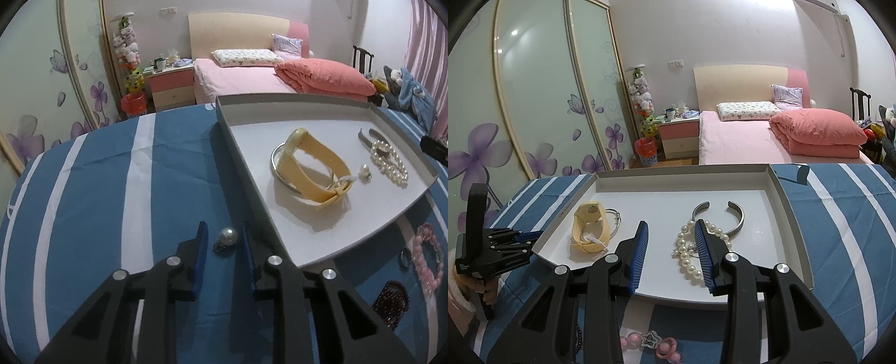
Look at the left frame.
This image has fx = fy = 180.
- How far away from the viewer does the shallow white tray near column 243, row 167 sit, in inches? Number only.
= 5.3
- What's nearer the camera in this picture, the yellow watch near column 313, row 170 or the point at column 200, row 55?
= yellow watch near column 313, row 170
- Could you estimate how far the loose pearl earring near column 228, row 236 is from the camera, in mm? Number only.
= 118
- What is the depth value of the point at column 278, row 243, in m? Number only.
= 0.093
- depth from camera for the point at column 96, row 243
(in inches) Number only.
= 4.7
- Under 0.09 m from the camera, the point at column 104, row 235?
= no
